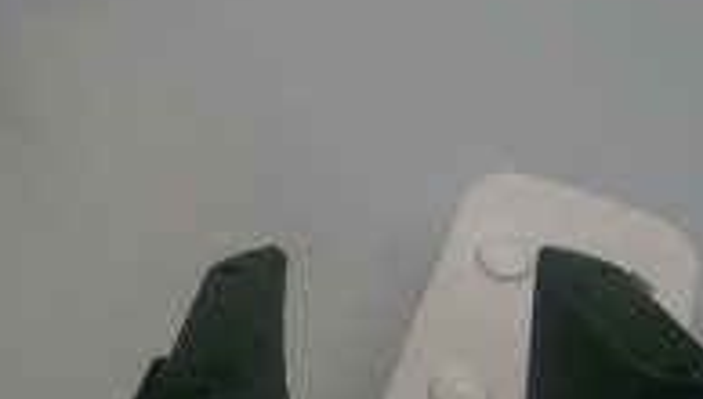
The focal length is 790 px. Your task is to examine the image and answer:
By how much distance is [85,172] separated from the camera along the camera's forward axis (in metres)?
0.26

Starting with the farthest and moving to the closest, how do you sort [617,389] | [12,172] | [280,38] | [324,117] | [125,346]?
[280,38]
[324,117]
[12,172]
[125,346]
[617,389]

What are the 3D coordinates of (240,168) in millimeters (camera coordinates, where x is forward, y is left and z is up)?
(266, 38, 10)

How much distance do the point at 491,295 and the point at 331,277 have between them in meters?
0.06

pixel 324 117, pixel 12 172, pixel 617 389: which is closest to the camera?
pixel 617 389

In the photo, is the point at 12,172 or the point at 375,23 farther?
the point at 375,23

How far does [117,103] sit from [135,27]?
40mm

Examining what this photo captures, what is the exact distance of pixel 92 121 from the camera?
0.902 feet

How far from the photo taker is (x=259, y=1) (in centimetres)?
31.7

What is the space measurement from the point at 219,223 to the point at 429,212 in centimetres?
6.8

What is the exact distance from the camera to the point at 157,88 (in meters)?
0.29

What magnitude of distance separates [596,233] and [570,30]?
126 mm

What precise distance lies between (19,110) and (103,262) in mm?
74

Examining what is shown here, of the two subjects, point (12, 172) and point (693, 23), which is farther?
point (693, 23)

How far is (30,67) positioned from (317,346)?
6.08 inches

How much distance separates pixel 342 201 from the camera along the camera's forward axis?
26.0 cm

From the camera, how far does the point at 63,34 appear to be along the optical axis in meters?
0.30

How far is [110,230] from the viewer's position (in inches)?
9.74

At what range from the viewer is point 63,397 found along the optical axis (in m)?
0.21

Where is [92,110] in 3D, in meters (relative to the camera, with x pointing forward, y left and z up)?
(0.278, 0.092, 0.031)

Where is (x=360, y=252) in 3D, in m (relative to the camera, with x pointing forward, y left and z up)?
(0.248, -0.003, -0.017)

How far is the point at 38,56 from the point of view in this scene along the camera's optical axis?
0.29 m

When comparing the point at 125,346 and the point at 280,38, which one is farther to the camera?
the point at 280,38
